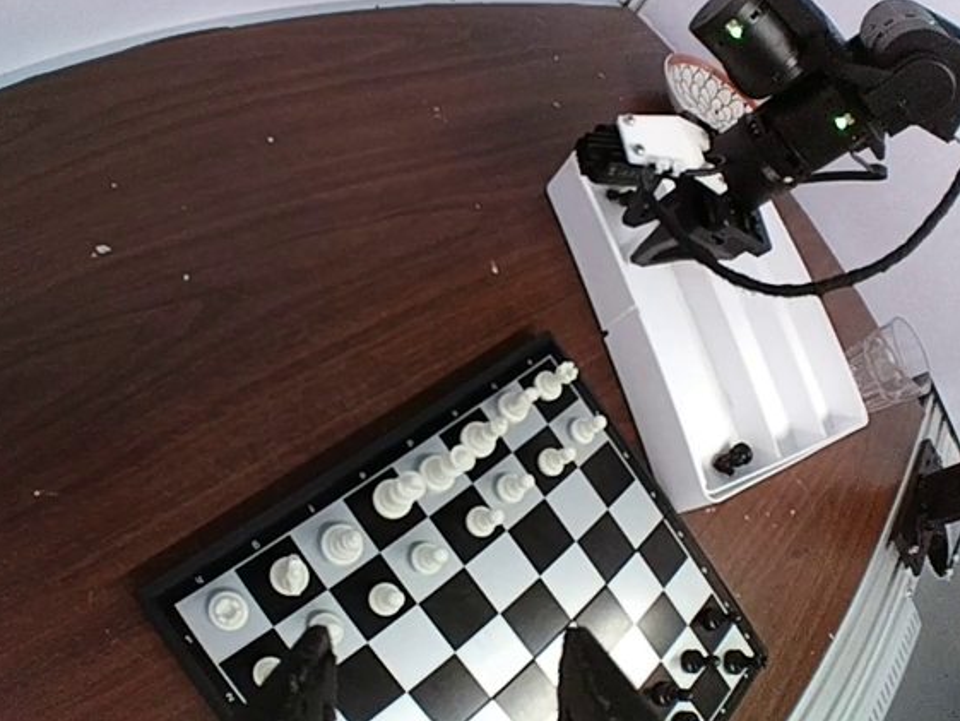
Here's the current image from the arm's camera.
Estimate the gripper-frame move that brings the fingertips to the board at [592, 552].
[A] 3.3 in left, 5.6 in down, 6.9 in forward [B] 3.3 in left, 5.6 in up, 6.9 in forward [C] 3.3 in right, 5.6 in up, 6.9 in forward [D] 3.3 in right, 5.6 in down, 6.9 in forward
D
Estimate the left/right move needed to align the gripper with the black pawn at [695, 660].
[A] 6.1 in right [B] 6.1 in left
A
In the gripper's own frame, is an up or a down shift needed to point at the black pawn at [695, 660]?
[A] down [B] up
A
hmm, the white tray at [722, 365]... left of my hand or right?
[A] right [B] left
A
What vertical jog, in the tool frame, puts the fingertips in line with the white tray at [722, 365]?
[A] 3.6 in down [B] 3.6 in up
A
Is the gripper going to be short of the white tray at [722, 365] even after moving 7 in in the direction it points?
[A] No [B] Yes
B
